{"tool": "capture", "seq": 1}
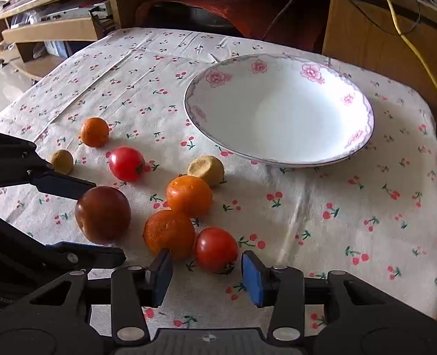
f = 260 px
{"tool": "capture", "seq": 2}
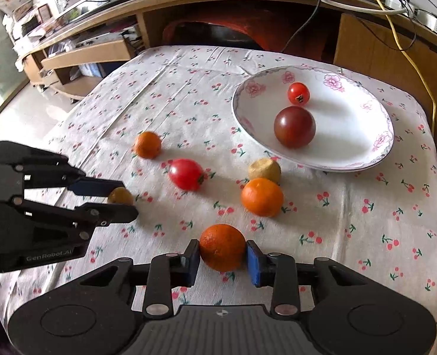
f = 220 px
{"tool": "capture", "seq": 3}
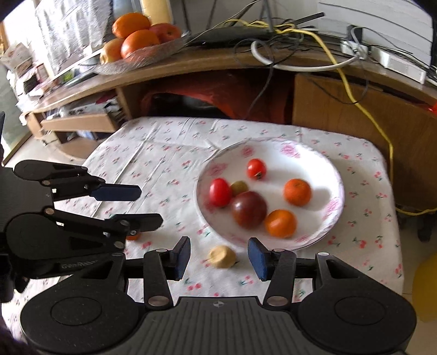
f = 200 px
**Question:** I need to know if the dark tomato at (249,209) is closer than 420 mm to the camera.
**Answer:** yep

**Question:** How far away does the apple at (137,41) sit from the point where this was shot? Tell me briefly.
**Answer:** The apple at (137,41) sits 289 mm from the camera.

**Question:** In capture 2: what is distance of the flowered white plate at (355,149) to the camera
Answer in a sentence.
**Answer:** The distance between the camera and the flowered white plate at (355,149) comes out to 197 mm.

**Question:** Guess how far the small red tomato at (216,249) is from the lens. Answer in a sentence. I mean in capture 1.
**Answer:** The depth of the small red tomato at (216,249) is 156 mm.

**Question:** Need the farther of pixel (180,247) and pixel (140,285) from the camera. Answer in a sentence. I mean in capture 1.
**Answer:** Comparing pixel (180,247) with pixel (140,285), the object at greater depth is pixel (180,247).

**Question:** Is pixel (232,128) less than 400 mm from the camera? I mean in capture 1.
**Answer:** yep

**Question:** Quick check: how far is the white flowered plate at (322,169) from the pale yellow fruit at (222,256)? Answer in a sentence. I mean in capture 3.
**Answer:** Taking depth into account, the white flowered plate at (322,169) and the pale yellow fruit at (222,256) are 173 mm apart.

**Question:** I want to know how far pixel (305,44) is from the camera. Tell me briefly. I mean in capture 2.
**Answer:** The range from the camera to pixel (305,44) is 406 mm.

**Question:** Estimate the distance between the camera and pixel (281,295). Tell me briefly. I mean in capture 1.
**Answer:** The depth of pixel (281,295) is 75 mm.

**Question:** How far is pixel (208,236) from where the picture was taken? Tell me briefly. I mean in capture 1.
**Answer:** Looking through the camera, pixel (208,236) is about 162 mm away.

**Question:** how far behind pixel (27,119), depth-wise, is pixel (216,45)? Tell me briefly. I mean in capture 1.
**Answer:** Relative to pixel (27,119), pixel (216,45) is further back by 74 mm.

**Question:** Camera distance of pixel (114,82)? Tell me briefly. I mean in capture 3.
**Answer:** The distance from the camera to pixel (114,82) is 362 mm.

